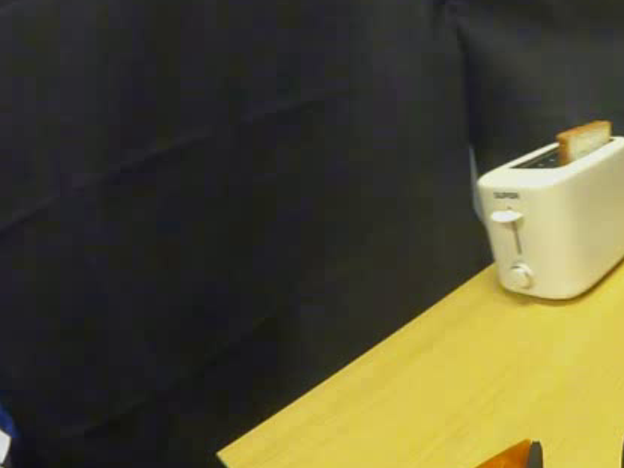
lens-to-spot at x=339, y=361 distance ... 91.7 centimeters
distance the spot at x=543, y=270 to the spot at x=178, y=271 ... 56.3 centimeters
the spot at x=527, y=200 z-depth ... 46.6 centimeters
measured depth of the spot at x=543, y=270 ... 49.1 centimeters
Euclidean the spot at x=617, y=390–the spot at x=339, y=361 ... 63.5 centimeters
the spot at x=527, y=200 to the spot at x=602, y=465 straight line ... 30.9 centimeters
